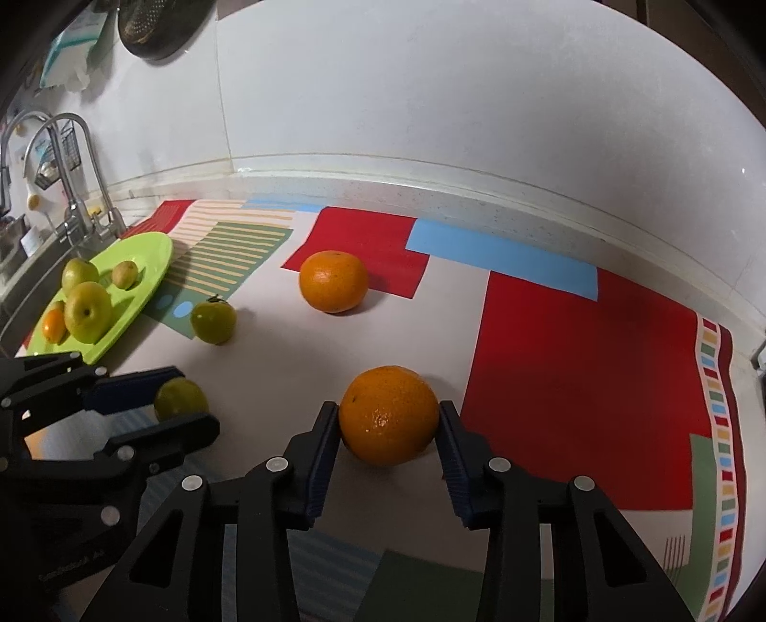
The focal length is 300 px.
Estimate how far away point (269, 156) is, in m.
0.259
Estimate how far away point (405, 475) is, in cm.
11.8
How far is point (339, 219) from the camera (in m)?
0.243
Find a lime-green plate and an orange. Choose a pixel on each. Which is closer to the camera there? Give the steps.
Lime-green plate: pixel (150, 251), depth ≈ 22.2 cm
Orange: pixel (389, 409), depth ≈ 9.8 cm
Compare the depths: 9.8 < 22.2
Answer: orange
